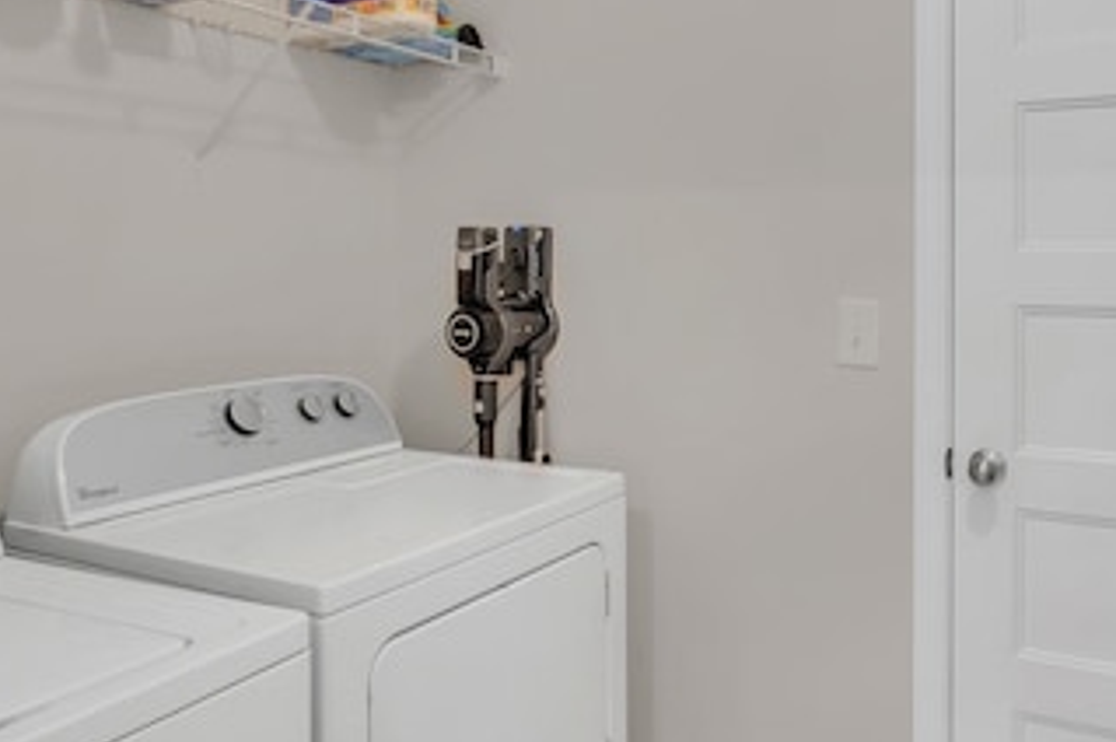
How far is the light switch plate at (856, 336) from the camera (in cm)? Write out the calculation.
Endpoints: (859, 296), (858, 367)
Actual size: about 13.7 cm
Size in the image = sqrt((859 - 858)^2 + (367 - 296)^2) = 71 px
Focal length: about 1040 px
Depth = focal length * actual size / size in the image = 1040 * 13.7 / 71 = 200.7 cm
